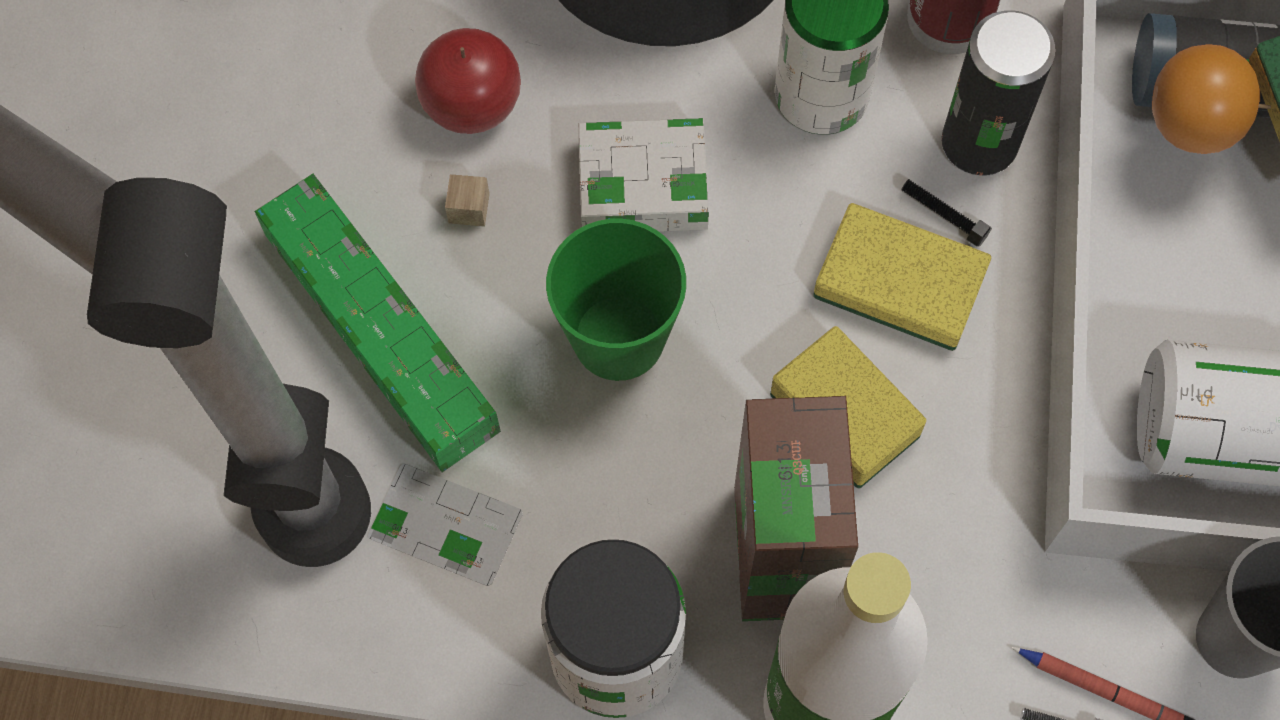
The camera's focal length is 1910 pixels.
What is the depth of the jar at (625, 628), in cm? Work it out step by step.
Physical size ≈ 7.8 cm
Opposite edges: (543, 628), (684, 628)
Apparent size = 684 - 543 = 141 px
Depth = focal length · physical size / apparent size = 1910 · 7.8 / 141 = 105.7 cm
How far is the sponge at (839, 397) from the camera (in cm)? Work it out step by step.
Physical size ≈ 9.0 cm
Opposite edges: (799, 354), (895, 457)
Apparent size = √((895 - 799)² + (457 - 354)²) = 141 px
Depth = focal length · physical size / apparent size = 1910 · 9.0 / 141 = 121.9 cm
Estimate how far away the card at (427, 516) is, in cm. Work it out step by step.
Physical size ≈ 8.5 cm
Opposite edges: (384, 499), (506, 548)
Apparent size = √((506 - 384)² + (548 - 499)²) = 131 px
Depth = focal length · physical size / apparent size = 1910 · 8.5 / 131 = 123.9 cm
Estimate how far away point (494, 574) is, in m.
1.202
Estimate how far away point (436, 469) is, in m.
1.228
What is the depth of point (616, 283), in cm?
125.0
